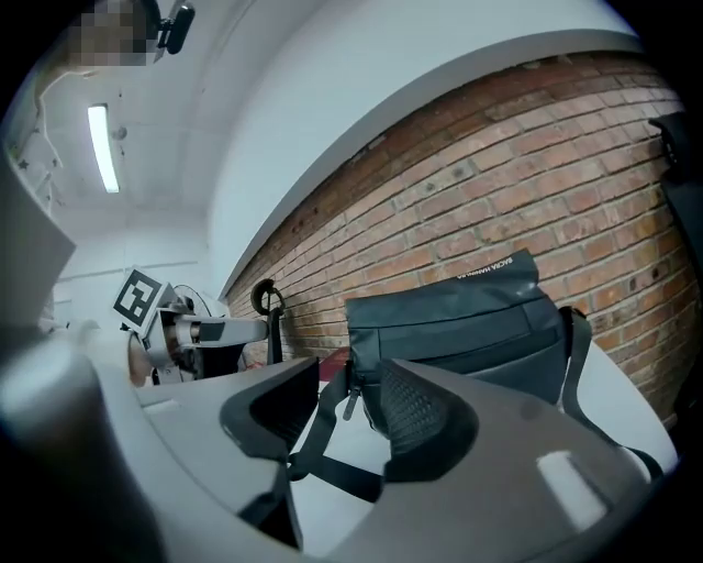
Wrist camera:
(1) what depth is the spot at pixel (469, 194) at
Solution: 33.7 centimeters
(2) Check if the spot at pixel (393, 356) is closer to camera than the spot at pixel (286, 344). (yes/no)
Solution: Yes
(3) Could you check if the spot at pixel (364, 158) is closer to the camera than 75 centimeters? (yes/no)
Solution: Yes
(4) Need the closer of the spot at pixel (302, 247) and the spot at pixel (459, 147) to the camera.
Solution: The spot at pixel (459, 147)
